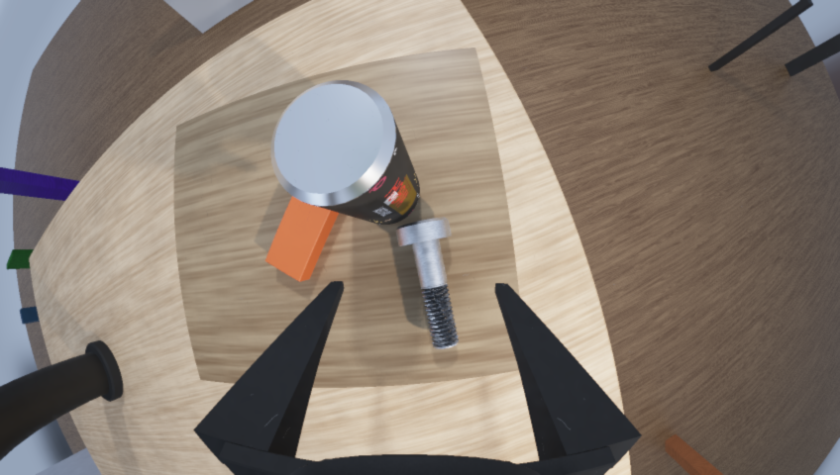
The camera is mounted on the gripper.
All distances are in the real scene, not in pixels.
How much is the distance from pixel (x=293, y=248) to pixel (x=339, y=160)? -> 14.0 cm.
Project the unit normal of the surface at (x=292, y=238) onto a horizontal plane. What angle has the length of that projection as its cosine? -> 90°.
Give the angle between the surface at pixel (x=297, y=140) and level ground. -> 0°.
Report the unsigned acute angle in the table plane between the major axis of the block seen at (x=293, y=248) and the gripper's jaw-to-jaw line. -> 65°.
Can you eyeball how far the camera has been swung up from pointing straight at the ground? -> 4°.
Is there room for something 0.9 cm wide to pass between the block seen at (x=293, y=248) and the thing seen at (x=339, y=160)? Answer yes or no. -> No.
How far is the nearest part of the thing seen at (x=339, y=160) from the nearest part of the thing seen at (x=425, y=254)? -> 0.5 cm.
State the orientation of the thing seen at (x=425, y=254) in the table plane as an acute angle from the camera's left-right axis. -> 79°.
